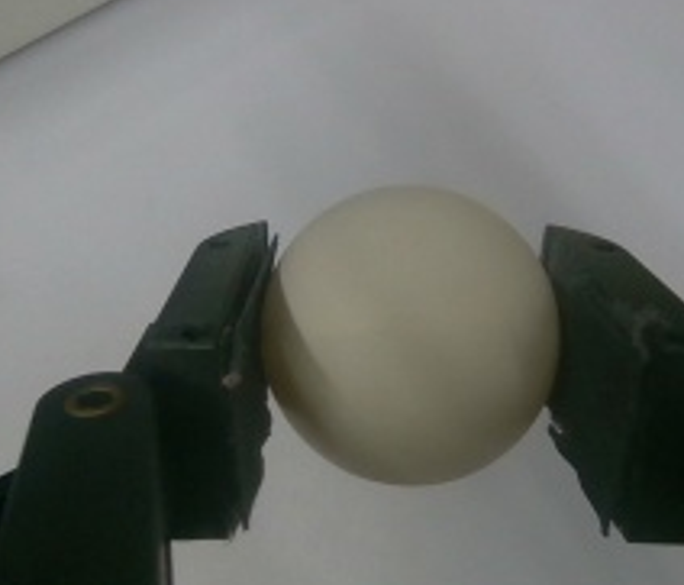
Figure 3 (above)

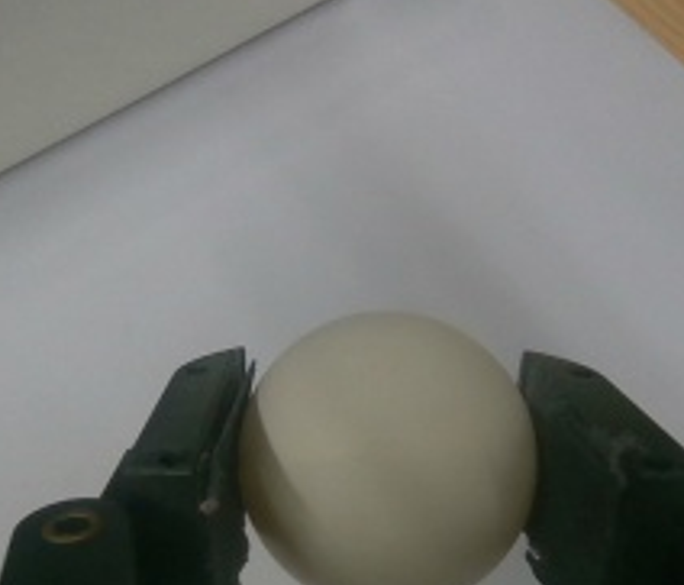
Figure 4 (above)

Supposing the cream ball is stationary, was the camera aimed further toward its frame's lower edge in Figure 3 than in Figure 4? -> yes
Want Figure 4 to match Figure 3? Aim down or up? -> down
